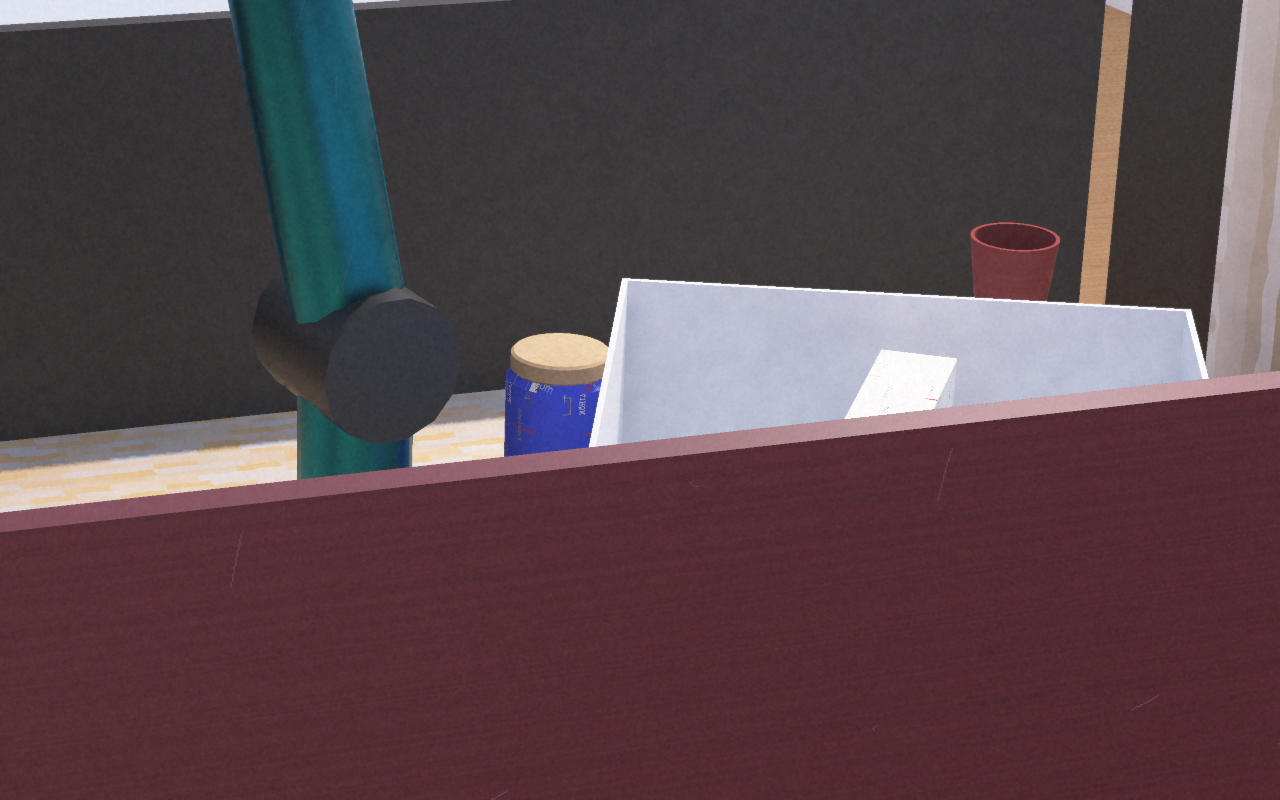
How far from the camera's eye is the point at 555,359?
248.0cm

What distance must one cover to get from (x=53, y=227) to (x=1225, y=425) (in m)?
1.265

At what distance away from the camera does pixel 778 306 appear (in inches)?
96.04

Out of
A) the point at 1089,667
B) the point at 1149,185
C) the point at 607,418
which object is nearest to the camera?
the point at 1089,667

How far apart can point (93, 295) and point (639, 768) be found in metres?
1.214

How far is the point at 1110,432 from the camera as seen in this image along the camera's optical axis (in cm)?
159.8

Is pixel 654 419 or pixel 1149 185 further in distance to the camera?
pixel 1149 185

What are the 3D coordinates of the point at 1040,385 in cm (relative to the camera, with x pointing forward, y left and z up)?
(244.9, -28.4, 1.0)

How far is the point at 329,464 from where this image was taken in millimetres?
2438

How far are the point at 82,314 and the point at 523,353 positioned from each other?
15.73 inches

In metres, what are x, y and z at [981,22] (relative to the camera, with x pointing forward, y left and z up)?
(2.879, -0.284, 0.314)

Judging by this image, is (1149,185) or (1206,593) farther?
(1149,185)

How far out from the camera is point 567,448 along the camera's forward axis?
2485mm

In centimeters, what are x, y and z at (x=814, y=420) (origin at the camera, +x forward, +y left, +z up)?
(246.9, -12.5, -1.5)

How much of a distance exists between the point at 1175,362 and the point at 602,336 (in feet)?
1.920

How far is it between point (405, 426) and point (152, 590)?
97.4cm

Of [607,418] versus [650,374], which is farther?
[650,374]

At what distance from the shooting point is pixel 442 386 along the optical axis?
2425 mm

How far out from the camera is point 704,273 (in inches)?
112.93

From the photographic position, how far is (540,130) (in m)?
2.768

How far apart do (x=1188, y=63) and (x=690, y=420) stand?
89.33 inches

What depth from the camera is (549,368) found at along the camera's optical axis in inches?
97.13

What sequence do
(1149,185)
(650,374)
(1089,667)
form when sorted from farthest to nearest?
(1149,185) → (650,374) → (1089,667)
